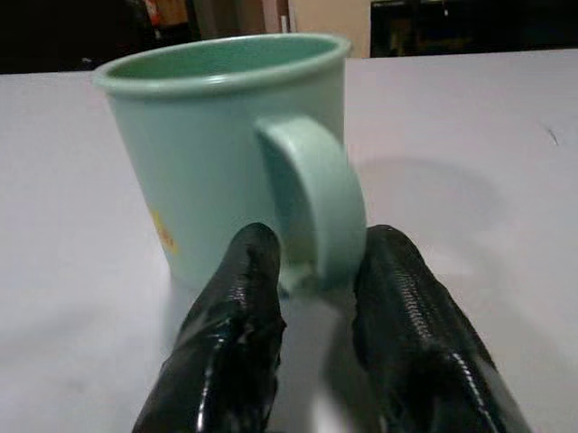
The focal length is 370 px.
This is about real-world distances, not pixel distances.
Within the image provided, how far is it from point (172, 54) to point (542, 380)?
176 mm

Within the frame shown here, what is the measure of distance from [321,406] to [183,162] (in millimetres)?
81

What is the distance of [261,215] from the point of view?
116 mm

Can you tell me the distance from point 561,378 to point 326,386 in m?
0.068

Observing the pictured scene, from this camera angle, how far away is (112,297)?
0.502 ft

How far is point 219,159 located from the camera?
105mm

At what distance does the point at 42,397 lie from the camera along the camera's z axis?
0.386 feet

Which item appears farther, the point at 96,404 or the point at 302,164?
the point at 96,404

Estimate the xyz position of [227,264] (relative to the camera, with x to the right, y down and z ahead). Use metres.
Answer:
(-0.012, 0.010, 0.073)

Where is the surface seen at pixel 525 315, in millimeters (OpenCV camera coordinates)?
(82, 36, 127)

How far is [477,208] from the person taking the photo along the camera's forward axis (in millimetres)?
185

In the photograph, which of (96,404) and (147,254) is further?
(147,254)

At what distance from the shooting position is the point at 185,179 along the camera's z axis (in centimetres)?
11.3

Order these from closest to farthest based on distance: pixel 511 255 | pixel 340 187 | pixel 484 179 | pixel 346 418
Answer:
pixel 340 187 → pixel 346 418 → pixel 511 255 → pixel 484 179

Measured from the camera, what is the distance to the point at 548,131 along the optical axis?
0.257 m

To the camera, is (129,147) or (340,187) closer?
(340,187)

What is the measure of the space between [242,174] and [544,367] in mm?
107

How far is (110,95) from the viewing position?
11.1cm

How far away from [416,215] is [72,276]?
0.167 m

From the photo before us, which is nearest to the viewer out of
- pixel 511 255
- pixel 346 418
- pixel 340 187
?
pixel 340 187

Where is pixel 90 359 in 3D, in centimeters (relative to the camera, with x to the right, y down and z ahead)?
(-6.9, 5.1, 12.8)

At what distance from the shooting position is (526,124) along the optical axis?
27.2 centimetres

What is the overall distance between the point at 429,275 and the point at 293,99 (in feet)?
0.188
